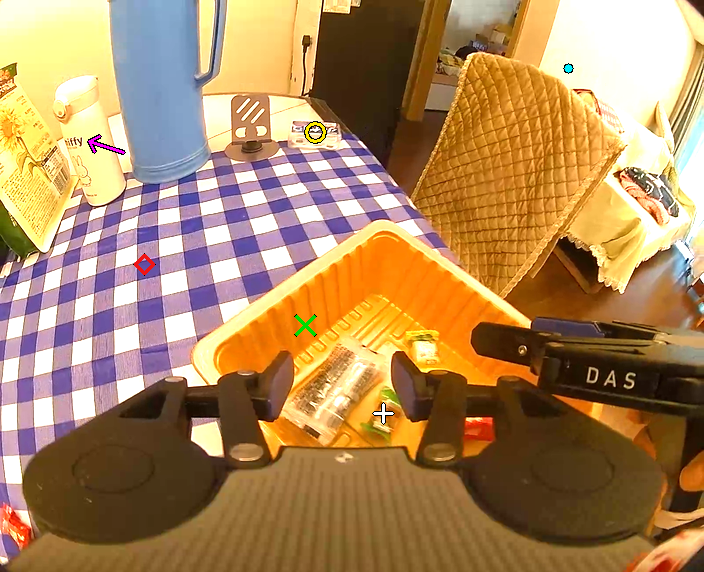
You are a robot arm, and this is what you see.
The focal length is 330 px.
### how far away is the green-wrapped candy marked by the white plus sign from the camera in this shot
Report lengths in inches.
9.4

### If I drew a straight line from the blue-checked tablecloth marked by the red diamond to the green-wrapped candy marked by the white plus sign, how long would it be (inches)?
11.3

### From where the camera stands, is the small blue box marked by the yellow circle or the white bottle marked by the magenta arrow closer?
white bottle

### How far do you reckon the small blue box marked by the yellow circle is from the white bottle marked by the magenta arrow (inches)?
13.6

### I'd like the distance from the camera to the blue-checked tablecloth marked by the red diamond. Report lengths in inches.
12.4

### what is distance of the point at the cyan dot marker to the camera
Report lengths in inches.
48.6

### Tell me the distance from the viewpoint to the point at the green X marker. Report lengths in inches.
10.7

